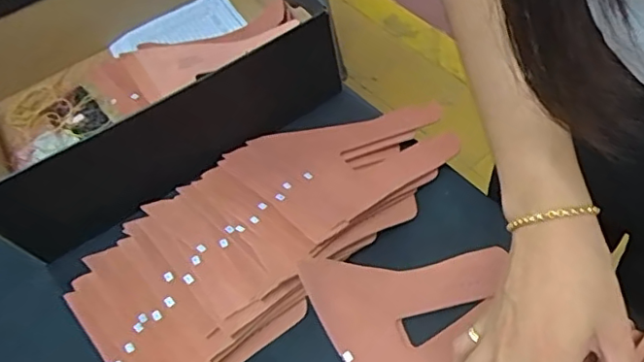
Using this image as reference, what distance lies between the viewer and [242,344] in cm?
49.4

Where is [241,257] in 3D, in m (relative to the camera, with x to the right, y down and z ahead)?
(-0.064, 0.063, 0.509)

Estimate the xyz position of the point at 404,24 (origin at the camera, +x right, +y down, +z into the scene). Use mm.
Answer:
(256, -480, 1753)

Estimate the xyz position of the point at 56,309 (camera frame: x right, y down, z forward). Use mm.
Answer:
(-229, 112, 574)

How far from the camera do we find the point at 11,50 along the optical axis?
26.87 inches

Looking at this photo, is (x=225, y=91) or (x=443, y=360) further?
(x=225, y=91)

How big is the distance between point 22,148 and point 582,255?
56.7 cm

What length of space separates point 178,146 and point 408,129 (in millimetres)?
217

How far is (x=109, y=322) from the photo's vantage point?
1.722 ft

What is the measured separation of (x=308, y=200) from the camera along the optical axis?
20.88 inches

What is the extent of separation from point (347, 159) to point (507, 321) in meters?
0.27

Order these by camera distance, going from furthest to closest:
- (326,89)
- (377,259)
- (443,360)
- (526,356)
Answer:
(326,89) → (377,259) → (443,360) → (526,356)

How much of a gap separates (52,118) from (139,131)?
0.19 m

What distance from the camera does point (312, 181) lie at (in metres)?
0.54

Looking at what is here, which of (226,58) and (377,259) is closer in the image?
(377,259)

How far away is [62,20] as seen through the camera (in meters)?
0.69

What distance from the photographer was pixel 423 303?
487 millimetres

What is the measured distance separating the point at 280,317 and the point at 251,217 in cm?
8.8

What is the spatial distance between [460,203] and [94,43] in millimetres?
476

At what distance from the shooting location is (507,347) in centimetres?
31.6

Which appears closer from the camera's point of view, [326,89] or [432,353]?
[432,353]

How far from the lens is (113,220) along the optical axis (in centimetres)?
58.7

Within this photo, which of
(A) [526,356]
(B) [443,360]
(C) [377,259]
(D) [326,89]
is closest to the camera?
(A) [526,356]
